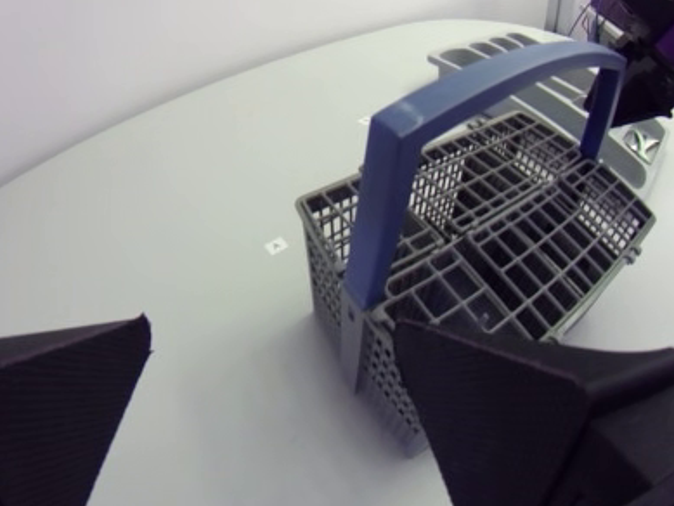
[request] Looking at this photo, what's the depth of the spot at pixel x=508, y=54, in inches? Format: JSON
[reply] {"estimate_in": 5.4}
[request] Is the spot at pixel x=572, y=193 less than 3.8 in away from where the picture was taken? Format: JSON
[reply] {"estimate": false}
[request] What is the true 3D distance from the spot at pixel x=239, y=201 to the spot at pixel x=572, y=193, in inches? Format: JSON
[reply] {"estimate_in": 12.3}
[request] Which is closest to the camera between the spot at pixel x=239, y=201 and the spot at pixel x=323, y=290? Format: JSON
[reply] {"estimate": "spot at pixel x=323, y=290"}
